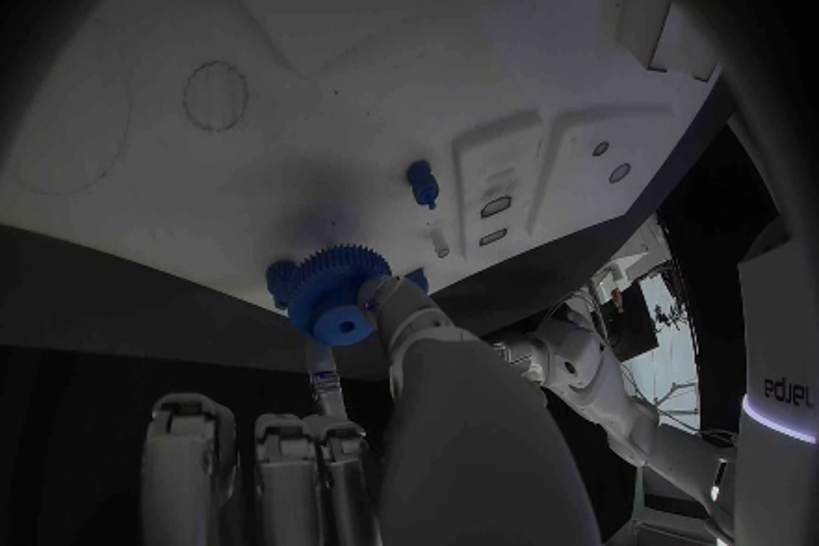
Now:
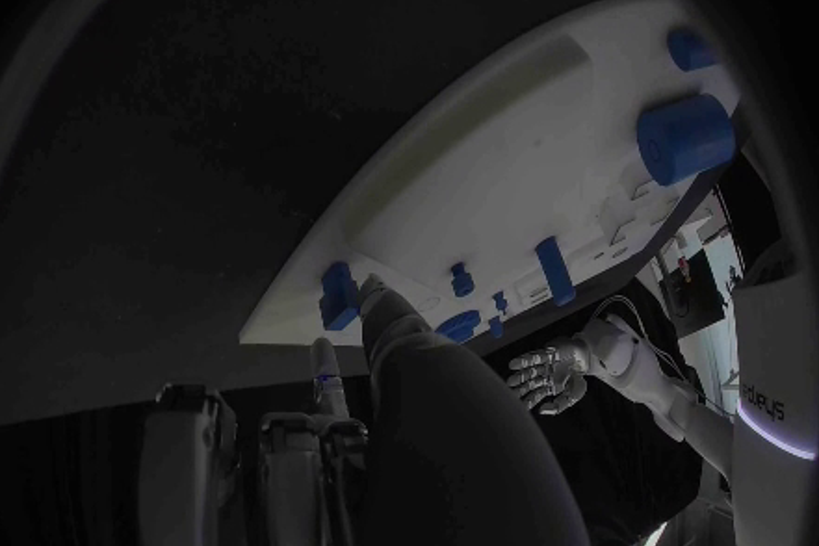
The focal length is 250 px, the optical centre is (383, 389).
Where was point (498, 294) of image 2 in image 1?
[419, 165]
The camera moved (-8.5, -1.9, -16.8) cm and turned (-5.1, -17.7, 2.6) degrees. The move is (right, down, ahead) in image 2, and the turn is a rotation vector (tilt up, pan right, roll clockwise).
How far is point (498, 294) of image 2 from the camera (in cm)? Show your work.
In image 1: (419, 165)
Lens distortion: too large to triangulate
Depth by eye ≈ 26.1 cm
